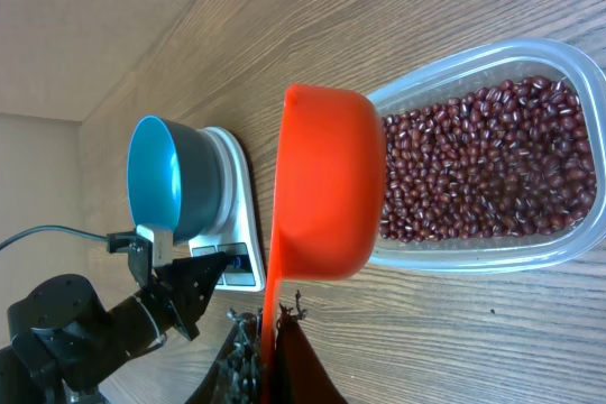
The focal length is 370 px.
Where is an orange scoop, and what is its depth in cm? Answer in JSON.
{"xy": [330, 152], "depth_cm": 8.8}
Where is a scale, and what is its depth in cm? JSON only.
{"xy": [228, 237], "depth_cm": 46.7}
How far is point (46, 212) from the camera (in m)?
1.029
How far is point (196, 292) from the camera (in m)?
0.425
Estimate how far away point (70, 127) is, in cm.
105.7
